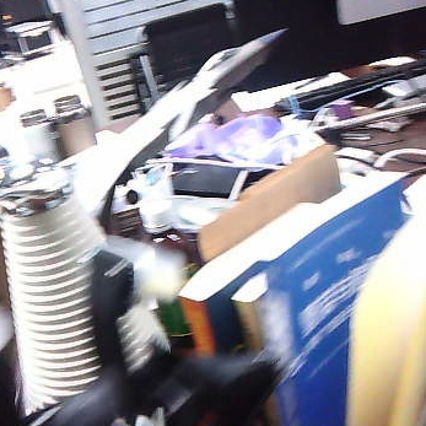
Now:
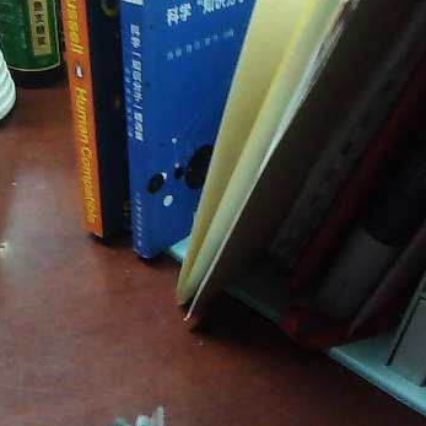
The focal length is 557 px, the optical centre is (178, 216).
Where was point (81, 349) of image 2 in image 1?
out of view
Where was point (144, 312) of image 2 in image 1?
out of view
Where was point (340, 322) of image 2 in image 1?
out of view
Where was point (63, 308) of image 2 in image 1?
out of view
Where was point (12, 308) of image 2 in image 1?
out of view
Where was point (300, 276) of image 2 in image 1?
out of view
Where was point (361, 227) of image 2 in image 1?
out of view
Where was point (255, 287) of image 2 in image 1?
out of view
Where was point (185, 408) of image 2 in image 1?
out of view
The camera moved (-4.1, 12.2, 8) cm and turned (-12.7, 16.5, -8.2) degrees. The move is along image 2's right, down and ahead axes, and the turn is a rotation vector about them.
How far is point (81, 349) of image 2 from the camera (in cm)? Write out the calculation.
Match in image 1: out of view, so can't triangulate
Depth ≈ 32.1 cm
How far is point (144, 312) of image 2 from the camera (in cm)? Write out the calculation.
Match in image 1: out of view, so can't triangulate
Depth ≈ 34.5 cm
